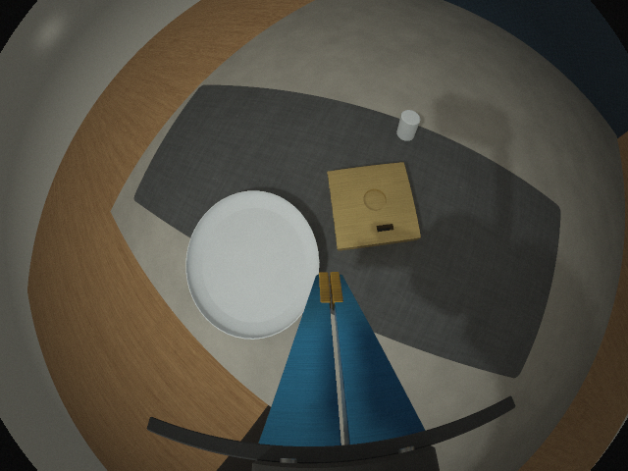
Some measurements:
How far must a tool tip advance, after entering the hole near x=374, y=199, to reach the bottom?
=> 5 mm
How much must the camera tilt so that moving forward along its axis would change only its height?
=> 14 degrees
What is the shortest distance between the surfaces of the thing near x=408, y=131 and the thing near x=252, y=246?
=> 153 mm
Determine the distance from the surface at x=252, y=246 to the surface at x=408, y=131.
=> 222 mm
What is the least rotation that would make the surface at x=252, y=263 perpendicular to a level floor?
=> 90 degrees
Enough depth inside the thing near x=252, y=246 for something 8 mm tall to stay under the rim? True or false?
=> true
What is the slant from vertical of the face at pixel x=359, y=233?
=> 90 degrees
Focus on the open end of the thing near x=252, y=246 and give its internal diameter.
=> 161 mm
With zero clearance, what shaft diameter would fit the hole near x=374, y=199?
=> 24 mm
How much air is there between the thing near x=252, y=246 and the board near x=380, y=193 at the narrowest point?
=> 19 mm
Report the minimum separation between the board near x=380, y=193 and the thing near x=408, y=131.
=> 41 mm
